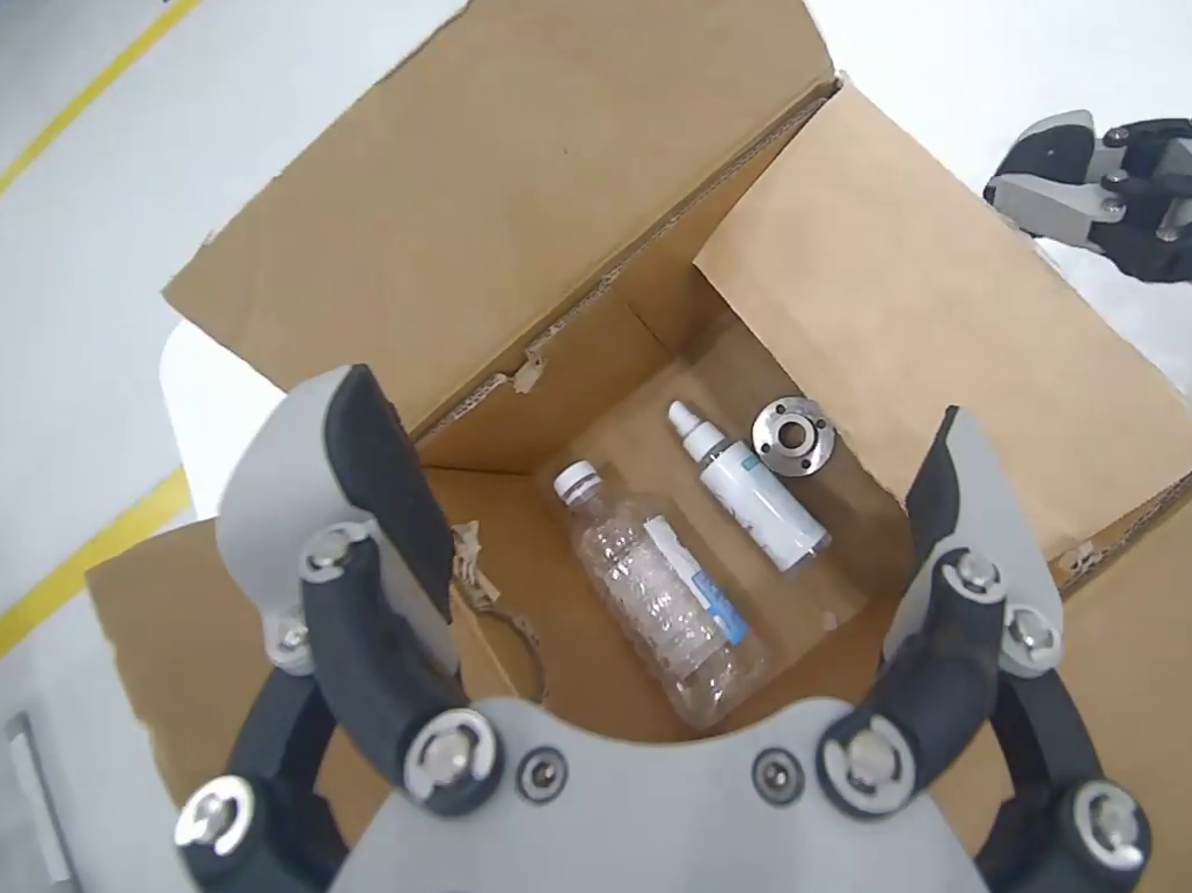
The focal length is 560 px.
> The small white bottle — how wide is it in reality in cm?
3.8 centimeters.
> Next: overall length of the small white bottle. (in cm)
13.7 centimeters.
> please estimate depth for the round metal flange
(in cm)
38.2 centimeters.
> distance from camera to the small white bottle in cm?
36.2 centimeters.
